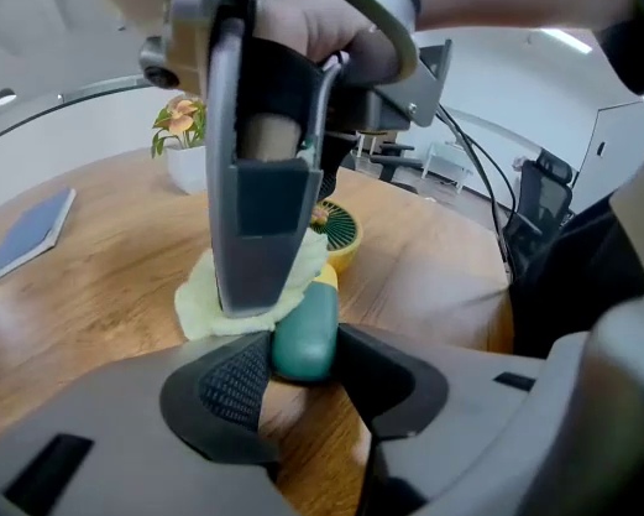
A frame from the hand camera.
I'd like to know the distance between point (277,344) and the cloth seen at (200,308). Measure in centimeters. Digits only.
Answer:
4.9
From the camera, how far is point (137,319), in centimeters? Digits only.
Answer:
9.2
Judge whether the green handle seen at (304,340) lies more than 5 cm away from the camera.
Answer:
yep
ok so point (183,180) and point (197,338), which one is further away from the camera in this shot
Answer:
point (183,180)
What's the range from the camera to the cloth seen at (200,308), in centimeters? Digits only.
Answer:
9.3
Depth of point (244,355) from the viewer, in centimeters? Digits only.
Answer:
6.2
